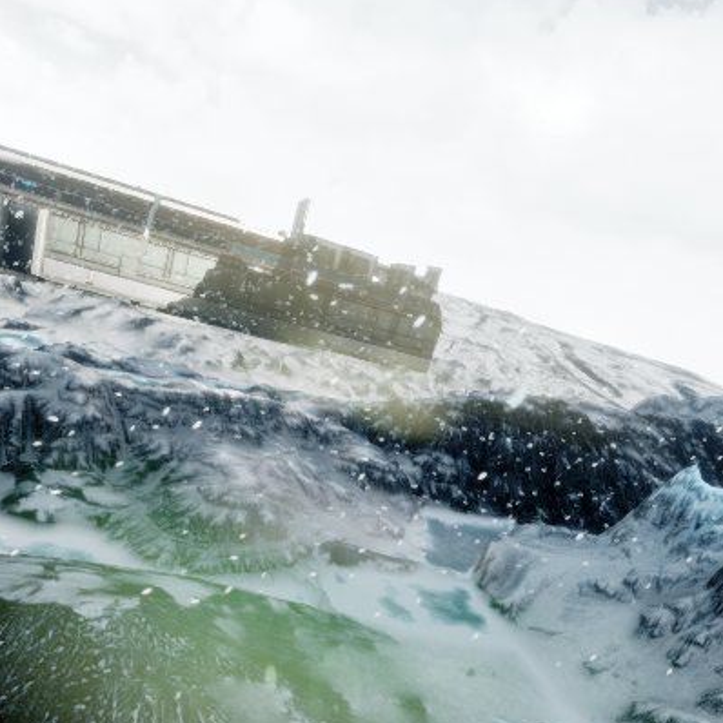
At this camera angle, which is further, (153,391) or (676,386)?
(676,386)

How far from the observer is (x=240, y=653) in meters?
5.65

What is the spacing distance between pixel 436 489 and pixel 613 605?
18.6 ft

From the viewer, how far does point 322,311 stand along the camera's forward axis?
28.0 metres

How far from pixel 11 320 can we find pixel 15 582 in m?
16.7

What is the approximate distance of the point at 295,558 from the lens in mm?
9213

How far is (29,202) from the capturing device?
80.5 ft

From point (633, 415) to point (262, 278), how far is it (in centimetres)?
1665

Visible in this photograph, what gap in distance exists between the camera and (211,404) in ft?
40.7

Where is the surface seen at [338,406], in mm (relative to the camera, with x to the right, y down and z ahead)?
(-676, 1379, 16826)

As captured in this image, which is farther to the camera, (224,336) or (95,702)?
(224,336)

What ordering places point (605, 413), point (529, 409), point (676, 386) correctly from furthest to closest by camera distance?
point (676, 386) → point (605, 413) → point (529, 409)

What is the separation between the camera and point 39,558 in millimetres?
6441

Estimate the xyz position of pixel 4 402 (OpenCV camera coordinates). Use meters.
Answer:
(-6.22, 0.75, 9.96)

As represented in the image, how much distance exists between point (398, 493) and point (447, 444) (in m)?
3.33

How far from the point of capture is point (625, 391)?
147 feet

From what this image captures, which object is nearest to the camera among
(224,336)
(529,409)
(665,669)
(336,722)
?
(336,722)

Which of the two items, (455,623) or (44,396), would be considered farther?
(44,396)

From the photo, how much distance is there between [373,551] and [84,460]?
542 centimetres

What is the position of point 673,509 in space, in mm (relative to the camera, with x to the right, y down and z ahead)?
(6120, 2963, 11289)

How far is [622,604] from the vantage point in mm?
9507

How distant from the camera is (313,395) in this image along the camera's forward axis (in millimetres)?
22928

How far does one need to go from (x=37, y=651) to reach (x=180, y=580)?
91.0 inches
